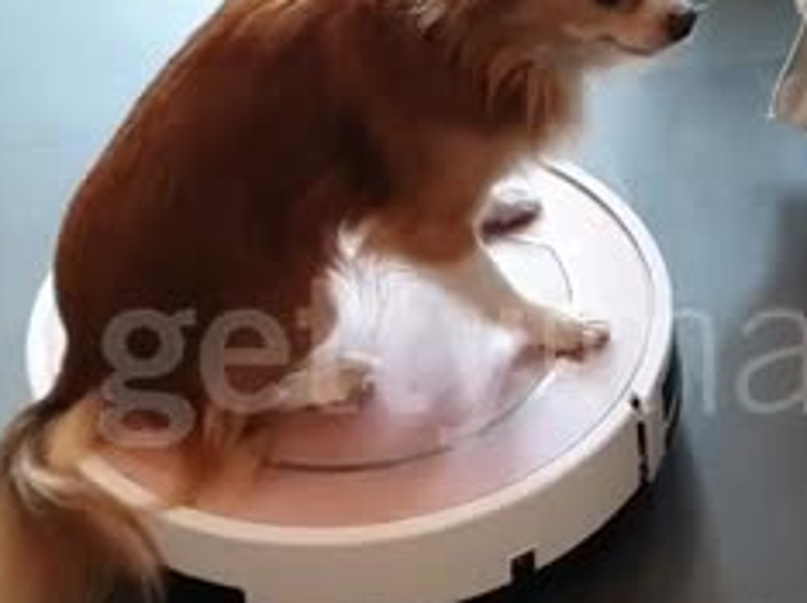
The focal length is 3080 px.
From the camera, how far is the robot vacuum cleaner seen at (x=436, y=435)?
~160.8 centimetres
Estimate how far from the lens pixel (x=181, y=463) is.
~157.7 centimetres
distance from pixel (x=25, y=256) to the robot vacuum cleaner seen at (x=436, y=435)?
~36.3 centimetres
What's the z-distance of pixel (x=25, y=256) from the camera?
~184.1 centimetres
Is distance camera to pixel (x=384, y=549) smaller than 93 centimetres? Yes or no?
no
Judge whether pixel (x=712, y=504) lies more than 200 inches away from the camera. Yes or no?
no
